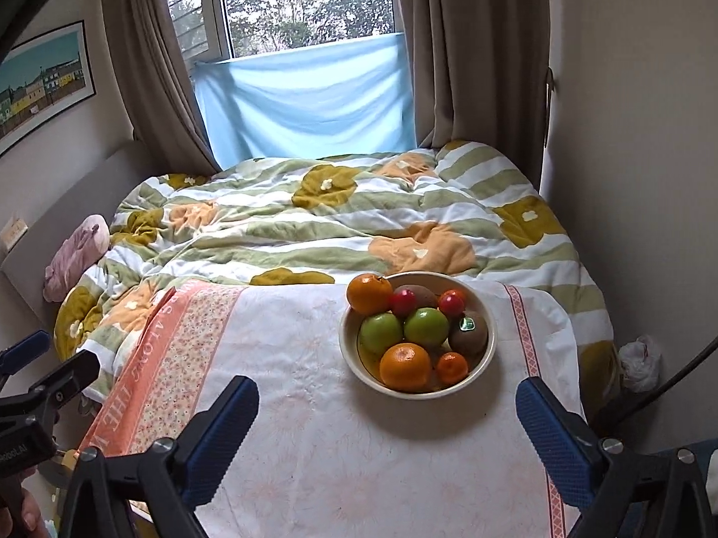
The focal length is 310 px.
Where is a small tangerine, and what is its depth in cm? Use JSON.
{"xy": [453, 367], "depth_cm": 33.3}
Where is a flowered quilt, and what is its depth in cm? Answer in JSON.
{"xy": [310, 230], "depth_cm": 90.3}
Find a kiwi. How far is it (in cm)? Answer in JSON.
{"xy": [469, 336], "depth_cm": 35.5}
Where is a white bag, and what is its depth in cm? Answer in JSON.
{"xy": [641, 361], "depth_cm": 58.2}
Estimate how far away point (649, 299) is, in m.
0.622
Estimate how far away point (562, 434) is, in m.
0.074
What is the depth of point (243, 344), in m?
0.422
